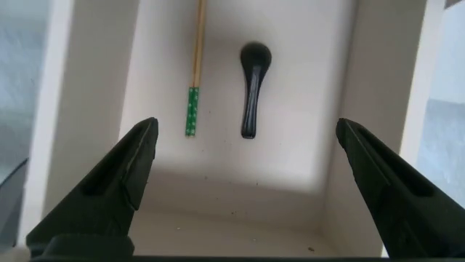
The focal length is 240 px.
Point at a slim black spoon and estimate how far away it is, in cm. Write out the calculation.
Location: (251, 92)
Edge pixels: (255, 42), (255, 134)
Apparent size = 134 − 42 = 92 px
Actual size ≈ 13.2 cm
Distance from the camera = focal length × actual size ÷ apparent size = 240 × 13.2 ÷ 92 = 34.4 cm
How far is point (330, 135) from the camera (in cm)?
36.5
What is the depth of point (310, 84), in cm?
35.8
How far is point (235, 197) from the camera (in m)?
0.36
